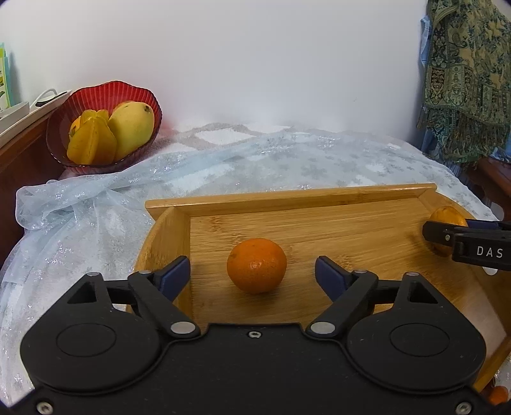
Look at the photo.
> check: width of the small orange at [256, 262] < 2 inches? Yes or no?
Yes.
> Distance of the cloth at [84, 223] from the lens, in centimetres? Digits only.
21.5
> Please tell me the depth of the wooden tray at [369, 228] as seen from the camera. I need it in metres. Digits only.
0.225
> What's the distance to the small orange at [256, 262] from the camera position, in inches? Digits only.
5.9
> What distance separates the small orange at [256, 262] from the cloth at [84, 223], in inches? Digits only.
7.9
